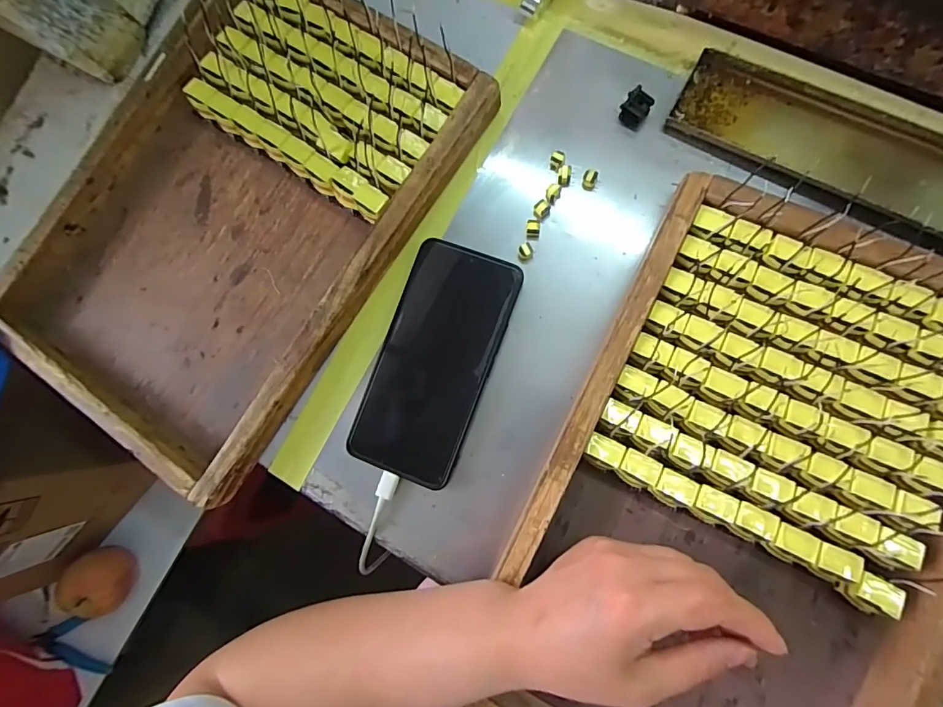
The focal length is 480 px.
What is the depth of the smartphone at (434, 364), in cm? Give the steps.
Edges: (477, 252), (393, 474)
Real size parallel to the image plane ≈ 16.5 cm
Size in the image = √((477 - 393)² + (474 - 252)²) = 237 px
Distance = focal length · real size / size in the image = 480 · 16.5 / 237 = 33.4 cm
